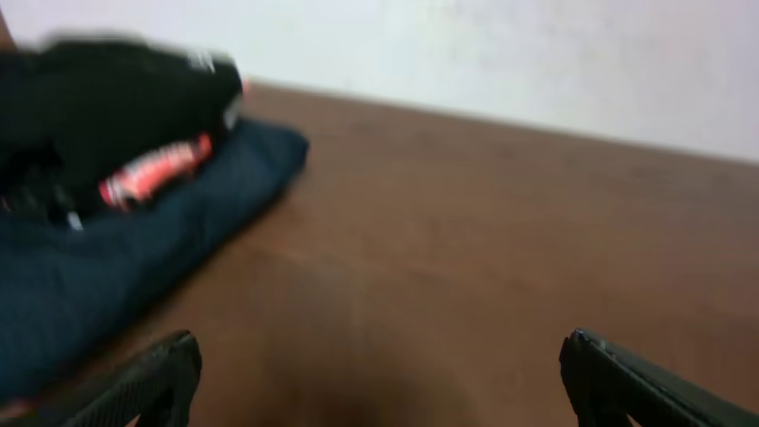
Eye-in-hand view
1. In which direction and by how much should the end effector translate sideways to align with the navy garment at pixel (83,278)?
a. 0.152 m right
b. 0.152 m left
b. 0.152 m left
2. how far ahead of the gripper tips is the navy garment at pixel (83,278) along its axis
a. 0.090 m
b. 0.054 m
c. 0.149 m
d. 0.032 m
a. 0.090 m
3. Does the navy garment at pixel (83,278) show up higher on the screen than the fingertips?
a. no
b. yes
b. yes
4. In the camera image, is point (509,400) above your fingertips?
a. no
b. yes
a. no
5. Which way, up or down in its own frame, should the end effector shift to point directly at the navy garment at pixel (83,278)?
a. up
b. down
b. down
